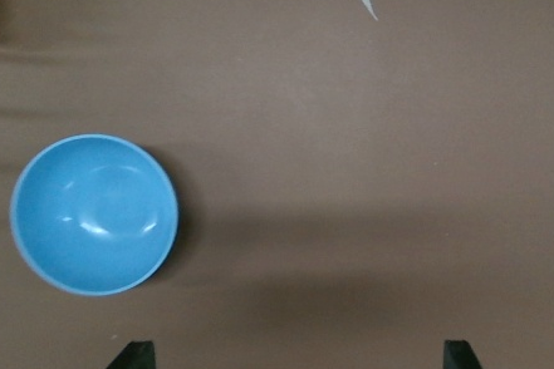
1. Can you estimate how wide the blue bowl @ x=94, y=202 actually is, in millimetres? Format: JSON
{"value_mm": 133}
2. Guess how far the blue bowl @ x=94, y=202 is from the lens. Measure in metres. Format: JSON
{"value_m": 0.435}
